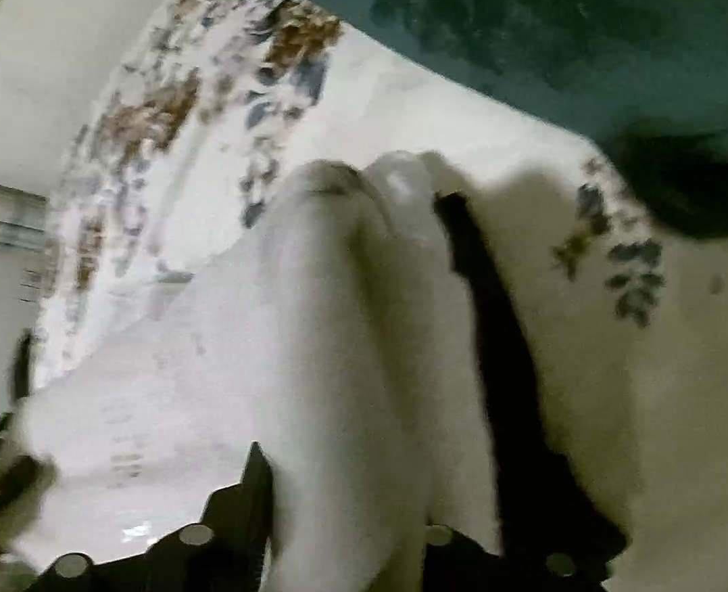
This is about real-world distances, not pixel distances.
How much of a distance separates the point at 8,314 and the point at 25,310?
9.8 cm

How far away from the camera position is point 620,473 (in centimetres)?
12.1

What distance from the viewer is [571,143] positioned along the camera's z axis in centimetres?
15.4

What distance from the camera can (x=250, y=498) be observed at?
86 millimetres

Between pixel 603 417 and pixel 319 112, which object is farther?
pixel 319 112

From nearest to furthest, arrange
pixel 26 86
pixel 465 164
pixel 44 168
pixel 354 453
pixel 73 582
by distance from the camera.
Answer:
1. pixel 73 582
2. pixel 354 453
3. pixel 465 164
4. pixel 26 86
5. pixel 44 168

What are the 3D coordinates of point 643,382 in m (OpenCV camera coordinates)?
(0.102, 0.027, 0.124)

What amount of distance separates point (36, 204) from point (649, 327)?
82.26 inches

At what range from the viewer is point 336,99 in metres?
0.228

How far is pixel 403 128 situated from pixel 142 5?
1117 mm

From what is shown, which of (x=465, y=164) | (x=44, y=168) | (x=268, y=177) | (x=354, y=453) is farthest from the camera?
(x=44, y=168)

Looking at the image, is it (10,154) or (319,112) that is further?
(10,154)

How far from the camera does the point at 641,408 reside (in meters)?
0.123

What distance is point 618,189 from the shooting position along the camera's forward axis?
141 millimetres

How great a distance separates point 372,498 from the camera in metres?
0.086

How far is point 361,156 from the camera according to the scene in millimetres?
210

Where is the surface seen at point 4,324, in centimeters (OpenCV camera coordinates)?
(-172.7, 8.2, 147.4)

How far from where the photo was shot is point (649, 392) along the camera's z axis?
0.122 meters

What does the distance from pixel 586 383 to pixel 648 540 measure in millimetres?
66

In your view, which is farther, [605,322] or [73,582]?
[605,322]

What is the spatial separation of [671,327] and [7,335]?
227.3 centimetres

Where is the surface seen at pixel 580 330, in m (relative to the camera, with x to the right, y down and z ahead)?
(0.081, 0.011, 0.141)

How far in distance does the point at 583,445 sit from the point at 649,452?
2.7 centimetres
